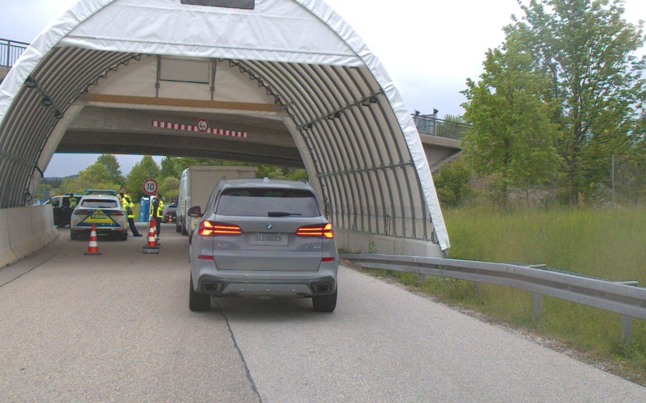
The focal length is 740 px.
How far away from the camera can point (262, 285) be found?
9025 mm

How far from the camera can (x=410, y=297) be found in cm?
1177

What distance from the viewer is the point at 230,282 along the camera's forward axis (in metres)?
9.02

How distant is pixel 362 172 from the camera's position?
21936 mm

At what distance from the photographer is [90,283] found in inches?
499

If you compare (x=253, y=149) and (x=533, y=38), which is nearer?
(x=533, y=38)

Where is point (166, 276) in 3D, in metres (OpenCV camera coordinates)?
(-2.98, 1.36, 13.98)

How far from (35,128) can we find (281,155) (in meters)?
28.9

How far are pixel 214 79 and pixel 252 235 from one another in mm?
17445

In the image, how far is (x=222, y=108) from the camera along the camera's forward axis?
2580cm

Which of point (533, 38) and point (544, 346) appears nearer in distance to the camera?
point (544, 346)

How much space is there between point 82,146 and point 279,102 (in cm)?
2304

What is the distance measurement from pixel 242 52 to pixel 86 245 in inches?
371

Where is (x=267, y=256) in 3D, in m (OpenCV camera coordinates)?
(-0.68, 0.65, 9.09)

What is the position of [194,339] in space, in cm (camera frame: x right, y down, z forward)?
(-137, 140, 782)

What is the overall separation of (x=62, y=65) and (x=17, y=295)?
30.4ft

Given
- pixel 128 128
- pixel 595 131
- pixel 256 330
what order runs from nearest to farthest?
1. pixel 256 330
2. pixel 595 131
3. pixel 128 128

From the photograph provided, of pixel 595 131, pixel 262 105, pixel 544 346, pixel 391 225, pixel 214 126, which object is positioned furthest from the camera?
pixel 214 126

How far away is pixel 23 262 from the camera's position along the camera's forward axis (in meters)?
16.4

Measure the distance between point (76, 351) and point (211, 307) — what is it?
2553 mm

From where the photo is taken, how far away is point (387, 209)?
2062 cm

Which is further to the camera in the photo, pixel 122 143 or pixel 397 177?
pixel 122 143

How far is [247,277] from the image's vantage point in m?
8.99
